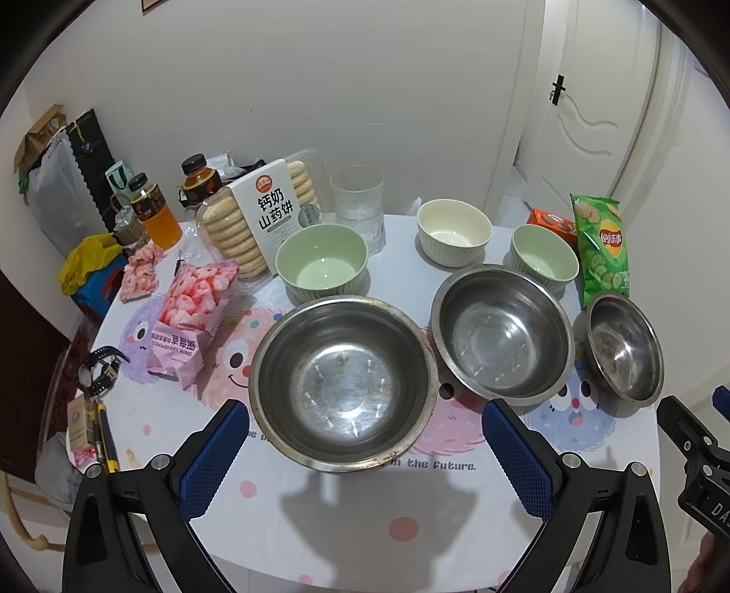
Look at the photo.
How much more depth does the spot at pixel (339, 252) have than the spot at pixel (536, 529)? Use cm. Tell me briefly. Approximately 18.7 centimetres.
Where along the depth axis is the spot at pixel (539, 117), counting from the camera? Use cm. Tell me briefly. Maybe 127.9 centimetres.
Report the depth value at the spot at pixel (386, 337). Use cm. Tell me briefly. Roughly 30.9 centimetres.
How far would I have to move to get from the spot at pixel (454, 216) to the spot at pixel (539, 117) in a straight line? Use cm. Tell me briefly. My estimate is 185.4 centimetres.
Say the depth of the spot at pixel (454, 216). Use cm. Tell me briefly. It's about 41.1 centimetres away.
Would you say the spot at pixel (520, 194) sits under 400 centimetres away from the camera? yes
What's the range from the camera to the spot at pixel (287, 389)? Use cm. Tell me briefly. Estimated at 29.1 centimetres.
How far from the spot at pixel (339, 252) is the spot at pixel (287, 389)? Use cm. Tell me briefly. About 20.3 centimetres, straight-line.
